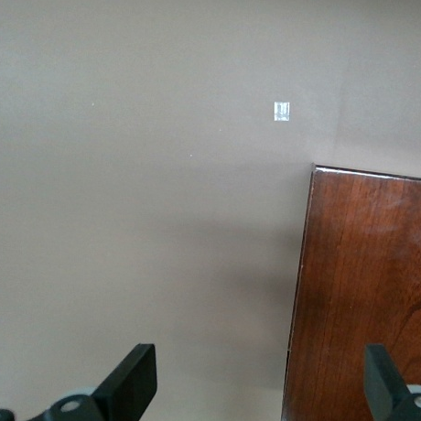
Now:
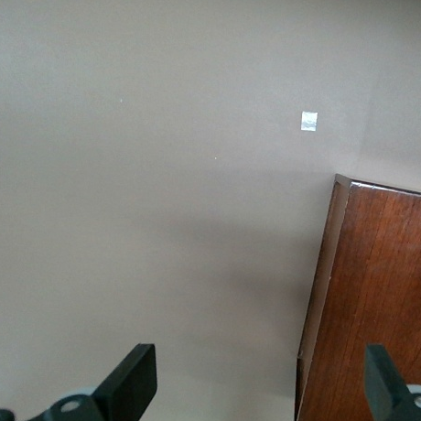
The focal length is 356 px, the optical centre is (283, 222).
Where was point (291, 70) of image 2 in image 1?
[260, 61]
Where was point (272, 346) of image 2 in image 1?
[262, 340]
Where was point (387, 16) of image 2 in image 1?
out of view
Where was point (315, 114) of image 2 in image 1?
[287, 104]
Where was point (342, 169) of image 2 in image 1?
[319, 158]
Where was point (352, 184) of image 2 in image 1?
[317, 169]
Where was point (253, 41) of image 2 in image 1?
[220, 34]
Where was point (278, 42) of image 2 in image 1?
[245, 33]
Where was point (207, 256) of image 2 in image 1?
[190, 254]
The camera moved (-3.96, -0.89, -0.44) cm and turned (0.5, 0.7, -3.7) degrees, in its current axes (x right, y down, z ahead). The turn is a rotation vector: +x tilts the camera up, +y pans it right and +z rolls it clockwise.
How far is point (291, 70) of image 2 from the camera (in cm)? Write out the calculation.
Match in image 1: (260, 61)
Lens distortion: small
With the camera's turn undone = (260, 61) rotated by (-0.5, -0.7, 3.7) degrees = (266, 63)
Parallax in x = 266 − 291 = -25 px
Pixels from centre = 266 − 283 = -17 px
Depth = (focal length × move right − pixels from centre × move ahead) / parallax = (356 × (-3.96) − (-17) × (-0.44)) / (-25) = (-1409.76 − 7.48) / (-25) = -1417.24 / (-25) = 56.7 cm
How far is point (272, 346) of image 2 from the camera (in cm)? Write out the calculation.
Match in image 1: (262, 340)
Lens distortion: small
With the camera's turn undone = (262, 340) rotated by (-0.5, -0.7, 3.7) degrees = (250, 342)
Parallax in x = 250 − 272 = -22 px
Pixels from centre = 250 − 283 = -33 px
Depth = (focal length × move right − pixels from centre × move ahead) / parallax = (356 × (-3.96) − (-33) × (-0.44)) / (-22) = (-1409.76 − 14.52) / (-22) = -1424.28 / (-22) = 64.7 cm
